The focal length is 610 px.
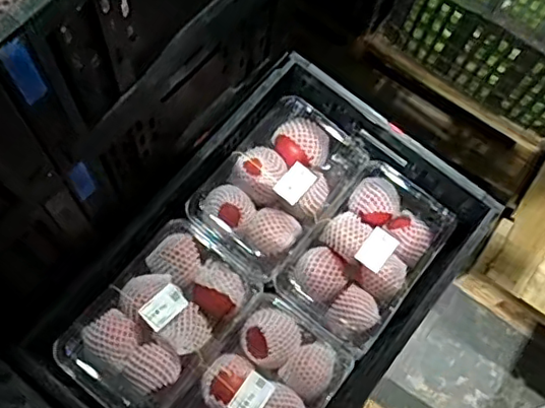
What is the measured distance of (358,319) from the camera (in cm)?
90.5

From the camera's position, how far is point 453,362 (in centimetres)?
139.4

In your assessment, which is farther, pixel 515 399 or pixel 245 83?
pixel 515 399

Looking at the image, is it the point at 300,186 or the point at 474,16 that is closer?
the point at 300,186

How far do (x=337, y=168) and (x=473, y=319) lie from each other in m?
0.618

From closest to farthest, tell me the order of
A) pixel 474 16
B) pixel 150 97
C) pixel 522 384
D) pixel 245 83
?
pixel 150 97, pixel 245 83, pixel 474 16, pixel 522 384

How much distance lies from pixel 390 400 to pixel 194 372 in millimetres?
650

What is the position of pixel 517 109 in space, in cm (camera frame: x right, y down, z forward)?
(57.4, -22.2, 142.9)

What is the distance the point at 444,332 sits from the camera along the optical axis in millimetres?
1411

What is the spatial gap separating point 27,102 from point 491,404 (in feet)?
4.060

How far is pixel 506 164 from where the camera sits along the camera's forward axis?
56.94 inches

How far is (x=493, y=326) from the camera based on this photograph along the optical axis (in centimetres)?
142.6

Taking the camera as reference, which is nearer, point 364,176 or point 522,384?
point 364,176

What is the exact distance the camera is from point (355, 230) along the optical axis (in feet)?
3.091

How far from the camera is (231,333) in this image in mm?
901

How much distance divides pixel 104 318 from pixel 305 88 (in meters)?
0.476

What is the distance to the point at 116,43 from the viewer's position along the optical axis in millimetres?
564

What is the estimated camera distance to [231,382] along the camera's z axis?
83.4 cm

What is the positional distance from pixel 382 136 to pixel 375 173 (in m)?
0.066

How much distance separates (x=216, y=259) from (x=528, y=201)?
2.730 ft

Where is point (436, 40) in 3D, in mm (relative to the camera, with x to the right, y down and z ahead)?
(380, -379, 1415)

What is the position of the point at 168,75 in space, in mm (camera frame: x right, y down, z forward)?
(-120, -148, 708)

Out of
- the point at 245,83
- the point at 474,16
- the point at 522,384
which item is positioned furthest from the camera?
the point at 522,384
